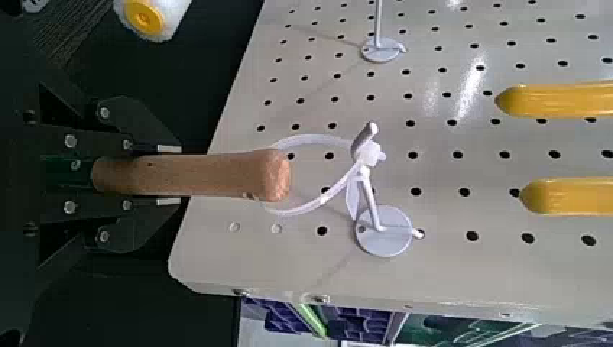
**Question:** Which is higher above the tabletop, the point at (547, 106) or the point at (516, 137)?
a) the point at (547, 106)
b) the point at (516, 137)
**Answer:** a) the point at (547, 106)

